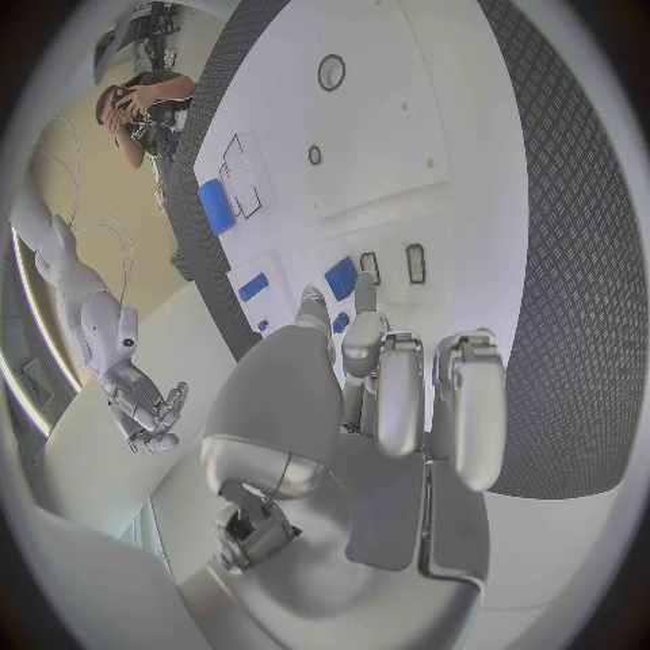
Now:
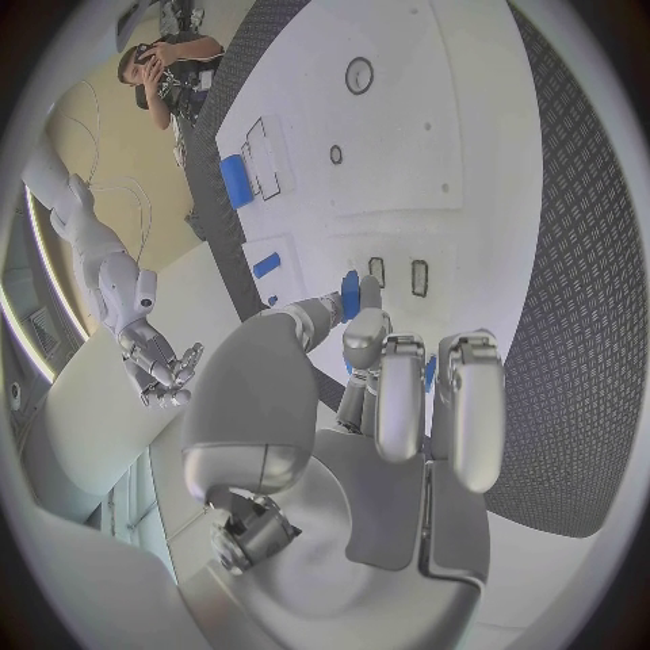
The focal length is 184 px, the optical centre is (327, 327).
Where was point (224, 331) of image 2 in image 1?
[215, 367]
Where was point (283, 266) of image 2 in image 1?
[270, 285]
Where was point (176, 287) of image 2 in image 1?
[165, 330]
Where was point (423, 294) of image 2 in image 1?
[421, 280]
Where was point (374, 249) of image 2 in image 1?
[364, 245]
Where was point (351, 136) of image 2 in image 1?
[328, 133]
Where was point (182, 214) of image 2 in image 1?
[167, 257]
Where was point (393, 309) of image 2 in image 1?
[391, 305]
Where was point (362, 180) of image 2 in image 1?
[344, 175]
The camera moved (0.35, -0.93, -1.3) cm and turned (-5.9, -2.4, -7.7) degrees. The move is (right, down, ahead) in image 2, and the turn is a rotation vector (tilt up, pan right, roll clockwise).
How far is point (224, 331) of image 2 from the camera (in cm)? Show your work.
In image 1: (215, 367)
Lens distortion: too large to triangulate
Depth ≈ 140.0 cm
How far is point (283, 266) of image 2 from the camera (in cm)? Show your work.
In image 1: (270, 285)
Lens distortion: too large to triangulate
Depth ≈ 23.5 cm
